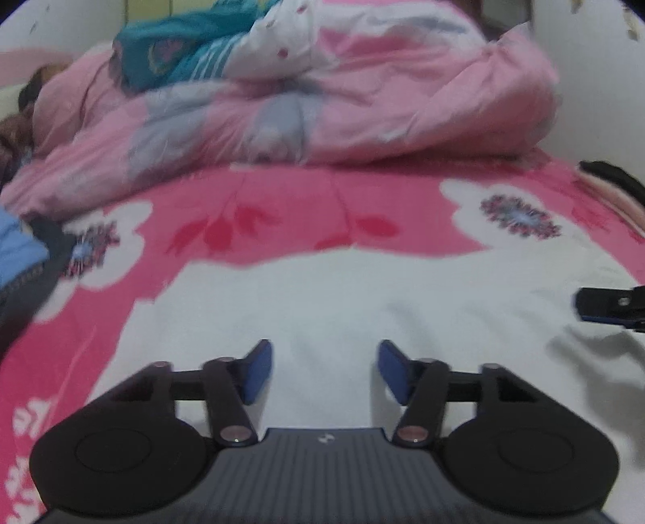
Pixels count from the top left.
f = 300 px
1. Is distance camera to the spot at (377, 120) smaller than 80cm?
1: Yes
2: No
1
2. Need depth of the spot at (457, 365) from the camera.
1: 17.6cm
2: 37.2cm
3: 78.7cm
1
3. Tell me the distance from the camera to the spot at (350, 36).
1: 108.1cm
2: 49.3cm
2
4. What is the distance between the camera and the spot at (361, 26)?
1: 18.9cm
2: 48.5cm
3: 11.8cm
4: 30.3cm
2
5. Need depth of the spot at (544, 309) from the camera.
1: 10.4cm
2: 2.5cm
3: 5.1cm
4: 21.2cm
4
6. From this vantage point, how far off is the spot at (351, 225)?
1: 33.8cm
2: 20.0cm
3: 11.9cm
4: 7.0cm
1
7. Is the camera more than 20cm away from the spot at (556, 217)?
1: No
2: Yes
2
